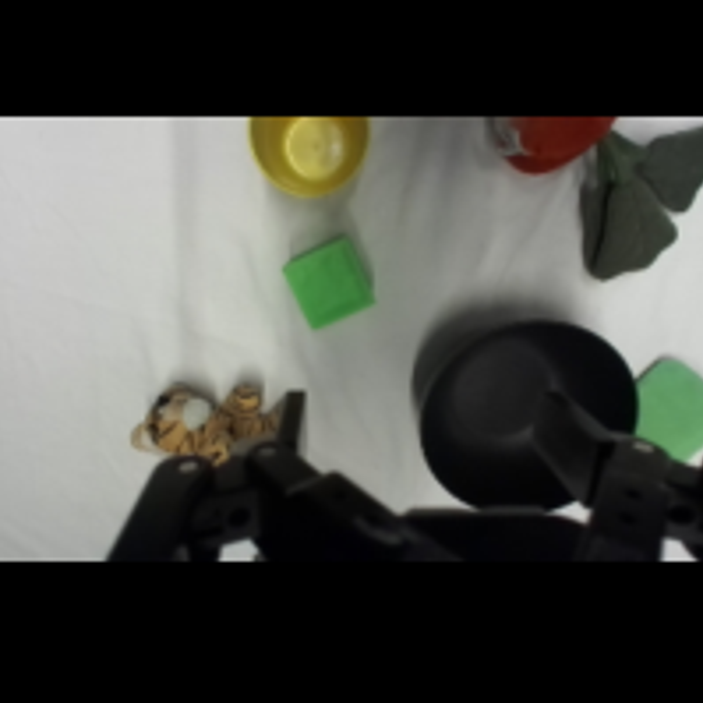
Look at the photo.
> How far off is the surface at (287, 171) from whoever took this picture? No need to be exact.
34cm.
> Estimate the camera's range to the surface at (485, 471). No need to be exact.
40cm.
> Out of the surface at (665, 234) and the surface at (164, 535), which one is the farther away?
The surface at (665, 234).
> Range to the surface at (634, 514)? No need to be exact.
9cm.
